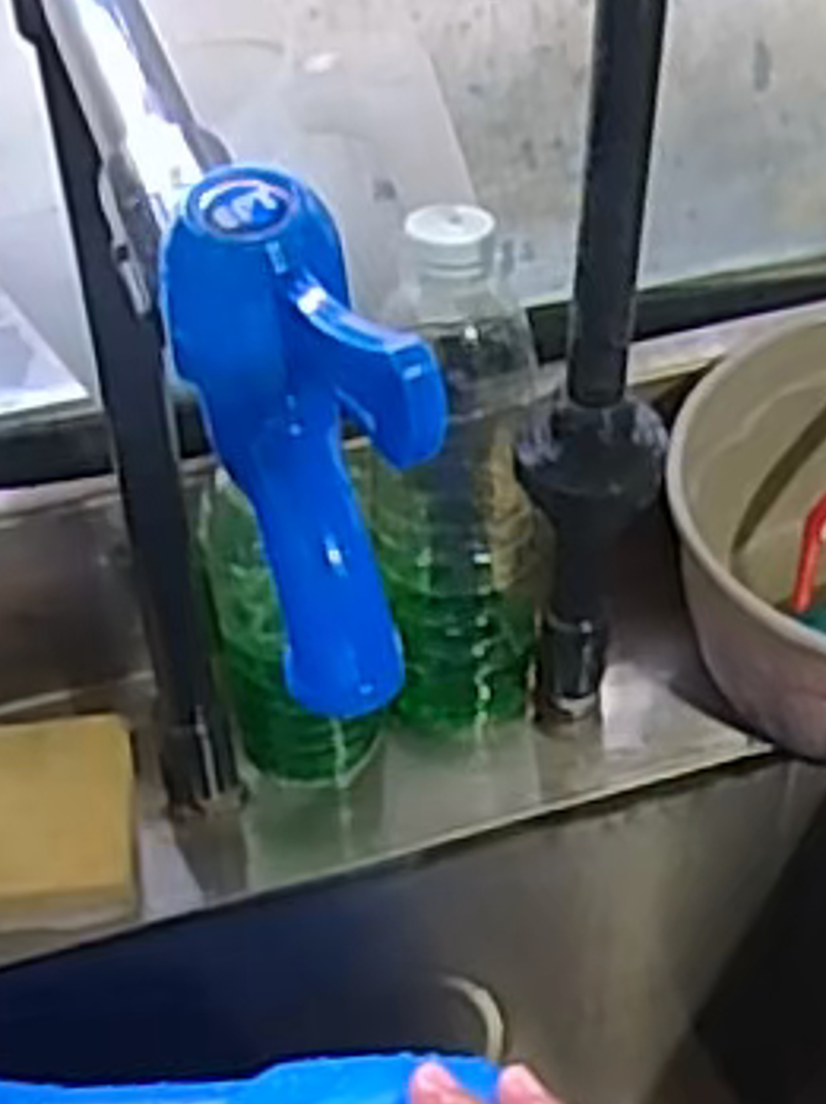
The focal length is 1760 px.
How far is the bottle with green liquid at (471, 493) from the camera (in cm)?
66.2
